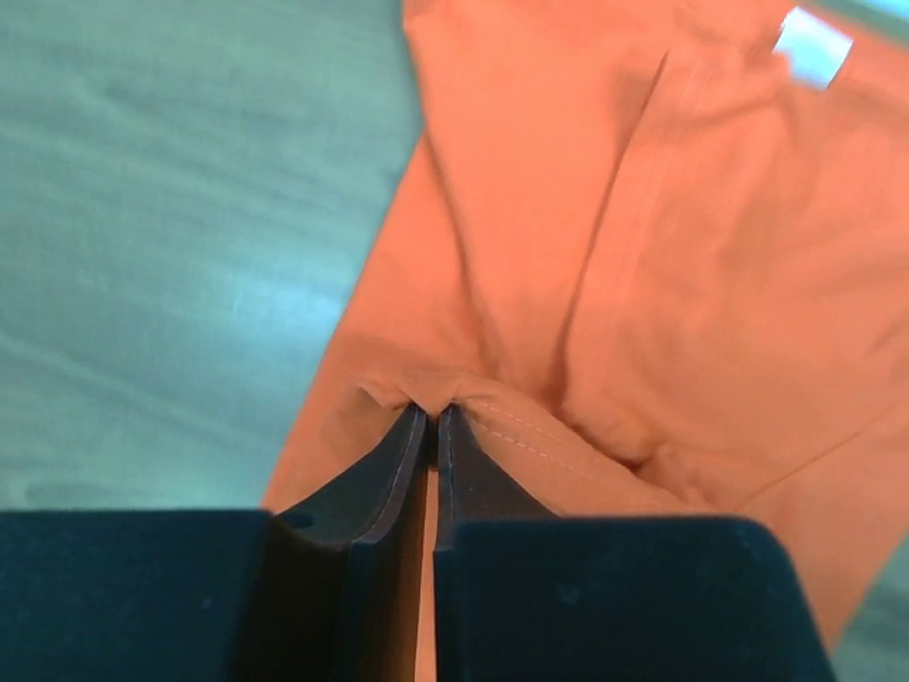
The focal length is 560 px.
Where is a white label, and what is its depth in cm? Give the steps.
Location: (815, 49)
Edge pixels: (781, 33), (838, 67)
Apparent size = sqrt((838 - 781)**2 + (67 - 33)**2) = 66 px
True size ~ 2.8 cm
Depth = focal length * true size / apparent size = 560 * 2.8 / 66 = 23.8 cm
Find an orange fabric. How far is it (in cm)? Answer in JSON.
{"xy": [639, 259], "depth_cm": 22.4}
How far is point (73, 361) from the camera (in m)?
0.226
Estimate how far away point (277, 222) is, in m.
0.229
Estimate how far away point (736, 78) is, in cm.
22.5
